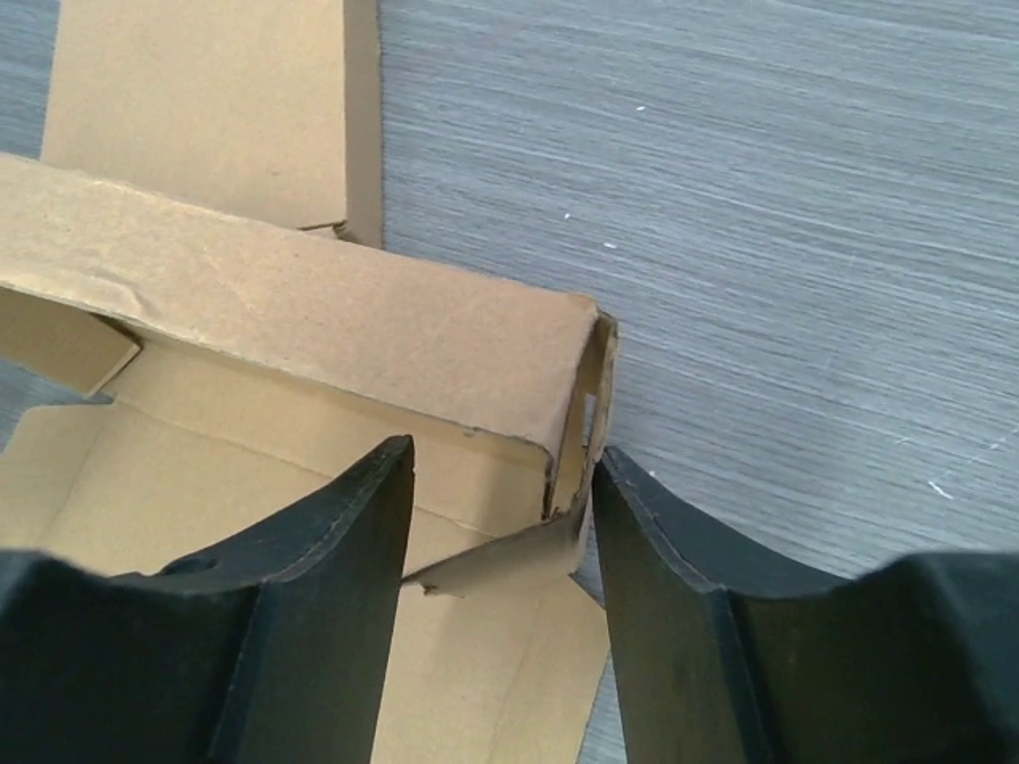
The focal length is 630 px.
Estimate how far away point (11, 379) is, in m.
0.265
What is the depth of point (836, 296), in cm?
22.8
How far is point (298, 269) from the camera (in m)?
0.142
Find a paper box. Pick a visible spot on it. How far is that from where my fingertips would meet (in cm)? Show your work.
Where the fingertips would meet: at (500, 456), depth ≈ 14.9 cm
Paper box: at (239, 107), depth ≈ 24.7 cm
Forward = object depth − fingertip depth = 24.7 − 14.9 = 9.8 cm
Right of the fingertips ≈ -10.6 cm
Down from the fingertips ≈ -12.8 cm
Total distance = √(forward² + right² + down²) = √(9.8² + (-10.6)² + (-12.8)²) = 19.3 cm
